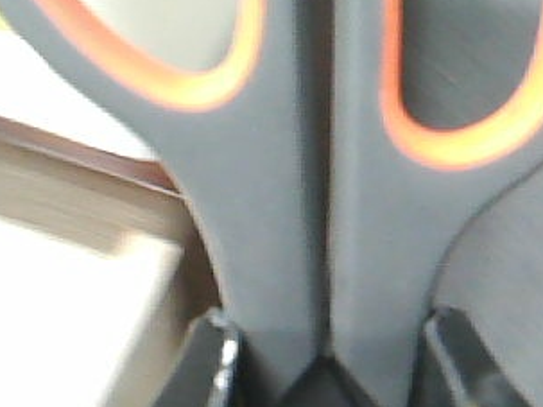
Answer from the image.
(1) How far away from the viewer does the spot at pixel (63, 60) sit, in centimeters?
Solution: It's about 10.5 centimeters away.
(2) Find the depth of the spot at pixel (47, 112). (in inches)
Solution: 9.1 inches.
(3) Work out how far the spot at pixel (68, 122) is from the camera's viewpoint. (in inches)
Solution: Maybe 9.2 inches.
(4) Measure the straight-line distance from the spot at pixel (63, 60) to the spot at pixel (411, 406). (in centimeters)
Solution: Straight line: 5.9 centimeters.
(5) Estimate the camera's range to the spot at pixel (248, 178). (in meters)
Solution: About 0.111 meters from the camera.
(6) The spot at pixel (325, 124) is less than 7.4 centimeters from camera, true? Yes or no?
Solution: no
